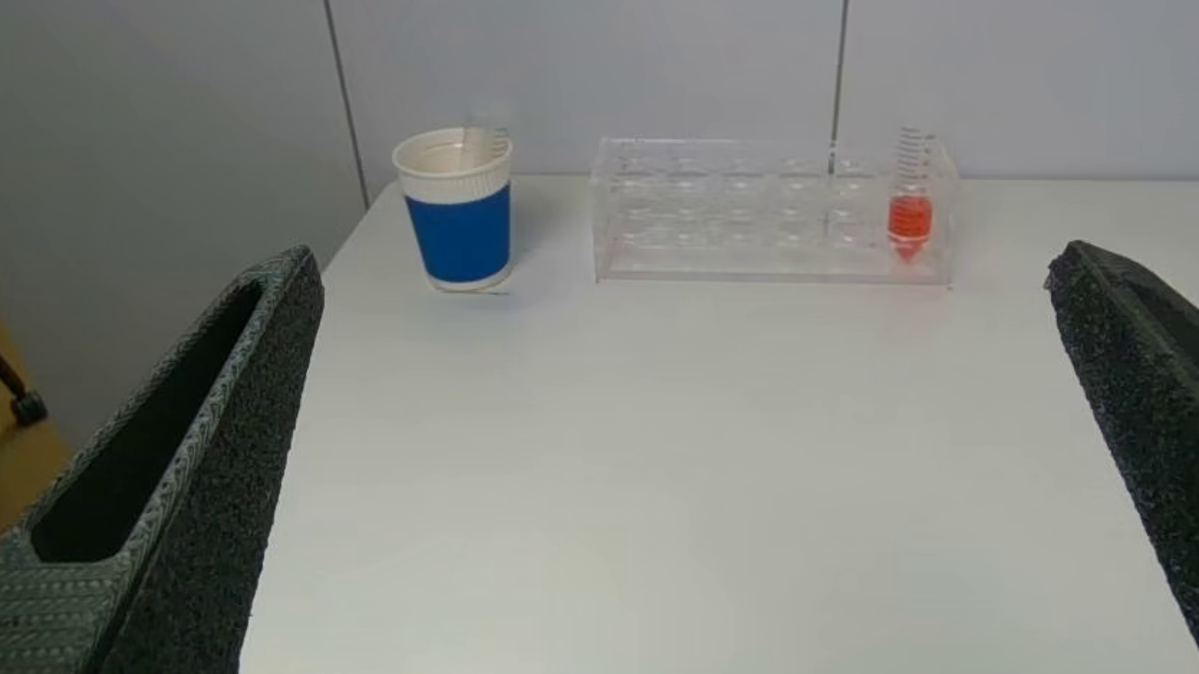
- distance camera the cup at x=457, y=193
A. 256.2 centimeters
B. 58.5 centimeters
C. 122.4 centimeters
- B. 58.5 centimeters
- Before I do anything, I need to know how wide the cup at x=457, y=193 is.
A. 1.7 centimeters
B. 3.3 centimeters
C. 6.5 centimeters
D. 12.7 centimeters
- C. 6.5 centimeters
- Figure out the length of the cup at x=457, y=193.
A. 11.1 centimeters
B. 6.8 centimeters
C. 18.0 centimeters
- A. 11.1 centimeters
